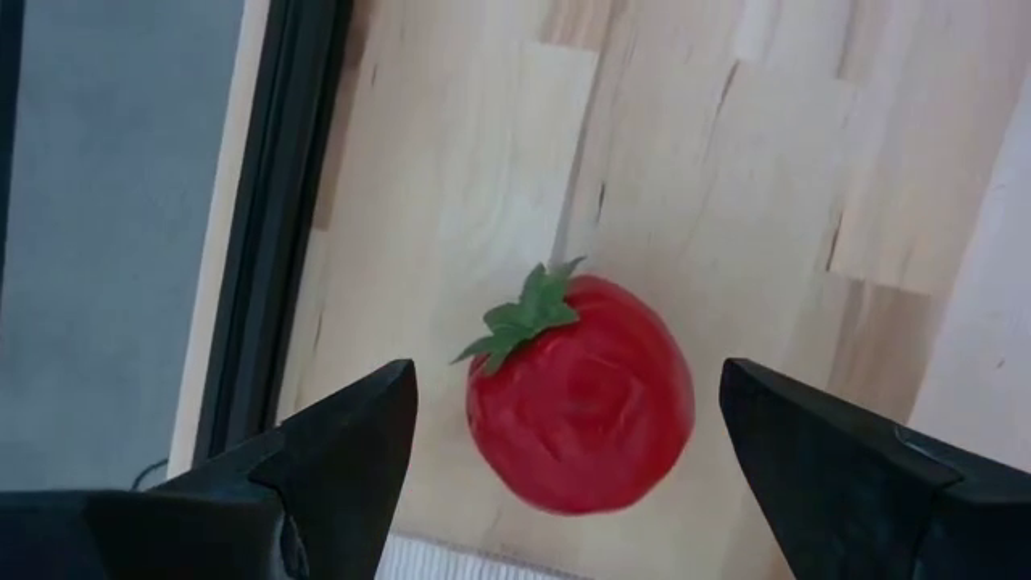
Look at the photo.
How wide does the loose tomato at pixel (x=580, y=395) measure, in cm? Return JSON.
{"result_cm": 6.2}
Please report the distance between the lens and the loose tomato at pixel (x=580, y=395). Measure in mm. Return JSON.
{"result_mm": 130}
